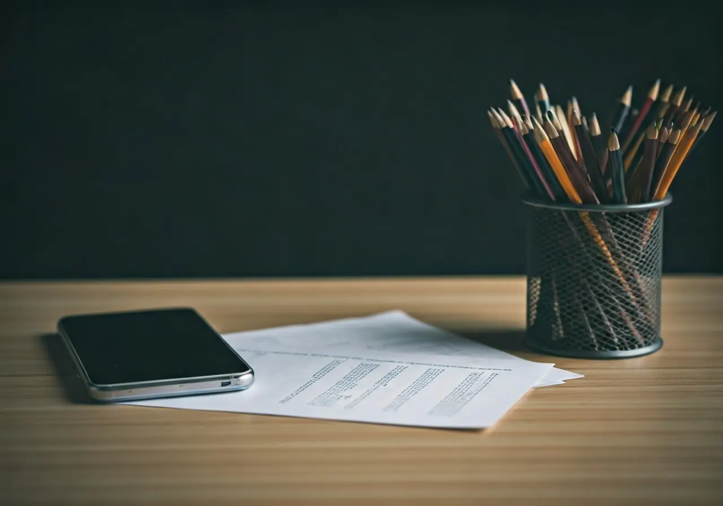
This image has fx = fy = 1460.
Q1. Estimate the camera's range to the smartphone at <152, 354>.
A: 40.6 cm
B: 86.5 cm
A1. B

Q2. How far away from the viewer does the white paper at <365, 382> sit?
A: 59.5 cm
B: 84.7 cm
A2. B

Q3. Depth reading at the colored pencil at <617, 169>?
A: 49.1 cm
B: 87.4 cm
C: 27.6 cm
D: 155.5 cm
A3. B

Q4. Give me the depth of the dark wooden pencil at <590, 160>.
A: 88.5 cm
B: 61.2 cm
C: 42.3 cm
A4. A

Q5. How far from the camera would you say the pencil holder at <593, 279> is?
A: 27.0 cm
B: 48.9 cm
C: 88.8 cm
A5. C

